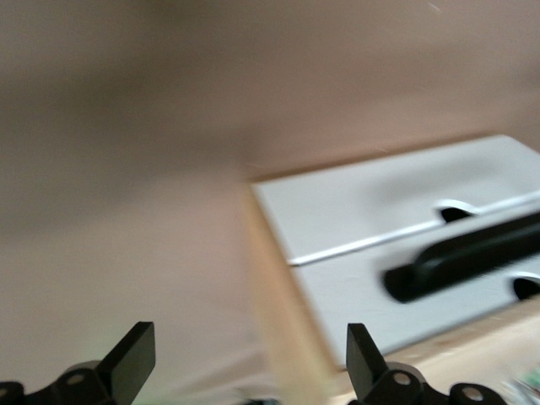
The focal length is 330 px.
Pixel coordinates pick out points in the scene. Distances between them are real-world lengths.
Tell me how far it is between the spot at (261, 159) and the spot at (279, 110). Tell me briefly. Roughly 5.2 cm.
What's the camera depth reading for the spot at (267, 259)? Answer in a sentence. The camera is 28.3 cm from the spot at (267, 259).
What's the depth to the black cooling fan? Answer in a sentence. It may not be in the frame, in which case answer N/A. N/A
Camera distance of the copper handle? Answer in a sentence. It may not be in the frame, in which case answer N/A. N/A
